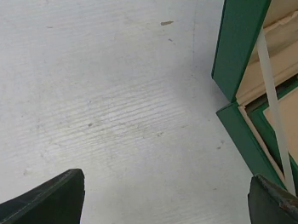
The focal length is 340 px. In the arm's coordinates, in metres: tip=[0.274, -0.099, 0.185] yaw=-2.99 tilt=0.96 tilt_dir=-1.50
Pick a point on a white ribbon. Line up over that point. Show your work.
White ribbon: at (272, 96)
Spot straight below the gripper: (152, 172)
Offset right in the picture ≈ 0.067 m
Offset up in the picture ≈ 0.048 m
Picture right, in the arm's axes = (cos(yaw), sin(yaw)) = (cos(-2.99), sin(-2.99)) = (-0.989, -0.151)
Picture up, in the arm's axes = (-sin(yaw), cos(yaw)) = (0.151, -0.989)
Move = offset right · picture right + offset up · picture up = 0.067 · (-0.989, -0.151) + 0.048 · (0.151, -0.989) = (-0.059, -0.058) m
Goal = tip + move = (0.274, -0.099) + (-0.059, -0.058) = (0.215, -0.157) m
Length of the move = √((-0.059)² + (-0.058)²) = 0.083 m
Lined up already (within 0.02 m)? 0.083 ≥ 0.02, so no
